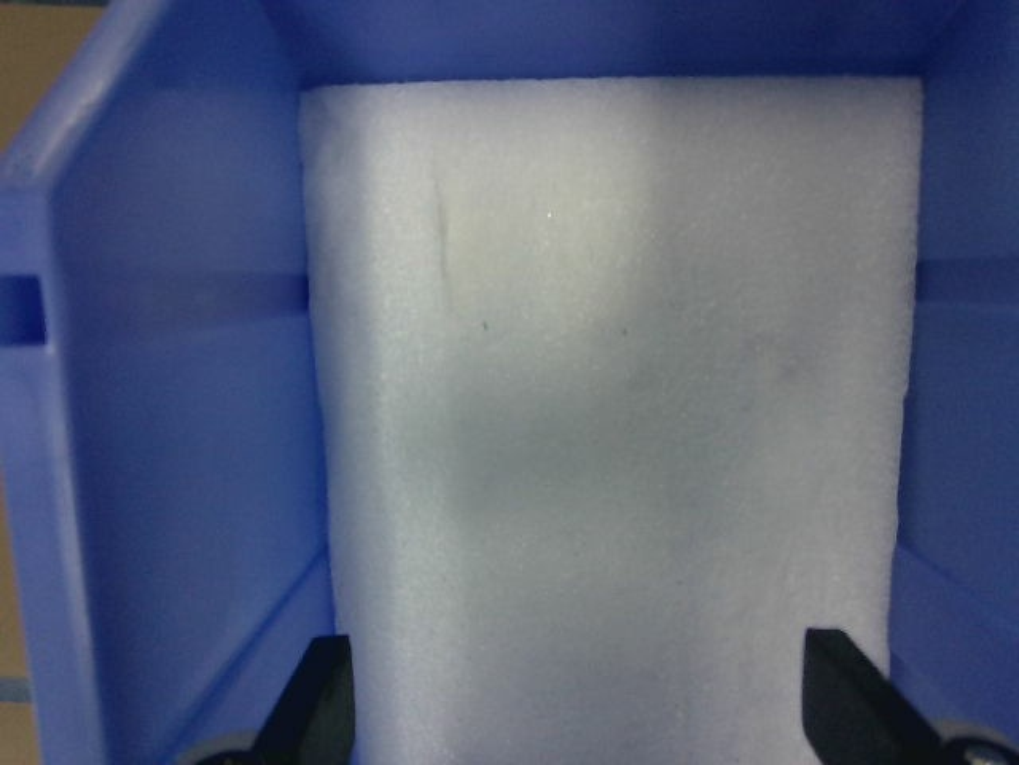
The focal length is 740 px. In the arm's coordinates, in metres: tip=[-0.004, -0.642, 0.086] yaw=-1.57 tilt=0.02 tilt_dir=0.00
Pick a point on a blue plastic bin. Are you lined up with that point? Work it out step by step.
Blue plastic bin: at (161, 439)
Going straight down, the gripper lands at: (556, 558)
Offset right in the image: about -0.078 m
Offset up in the image: about 0.050 m
Image right, in the arm's axes = (cos(yaw), sin(yaw)) = (cos(-1.57), sin(-1.57)) = (0.001, -1.000)
Image up, in the arm's axes = (-sin(yaw), cos(yaw)) = (1.000, 0.001)
Move = offset right * image right + offset up * image up = -0.078 * (0.001, -1.000) + 0.050 * (1.000, 0.001) = (0.050, 0.078) m
Goal = tip + move = (-0.004, -0.642) + (0.050, 0.078) = (0.046, -0.564) m
Distance to move = sqrt(0.050^2 + 0.078^2) = 0.093 m
Lined up (within 0.02 m)? 0.093 >= 0.02, so no
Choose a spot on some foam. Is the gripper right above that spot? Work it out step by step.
Foam: at (613, 303)
Going straight down, the gripper lands at: (556, 558)
Offset right in the image: about 0.018 m
Offset up in the image: about 0.075 m
Image right, in the arm's axes = (cos(yaw), sin(yaw)) = (cos(-1.57), sin(-1.57)) = (0.001, -1.000)
Image up, in the arm's axes = (-sin(yaw), cos(yaw)) = (1.000, 0.001)
Move = offset right * image right + offset up * image up = 0.018 * (0.001, -1.000) + 0.075 * (1.000, 0.001) = (0.075, -0.018) m
Goal = tip + move = (-0.004, -0.642) + (0.075, -0.018) = (0.071, -0.660) m
Distance to move = sqrt(0.075^2 + (-0.018)^2) = 0.077 m
Lined up (within 0.02 m)? 0.077 >= 0.02, so no
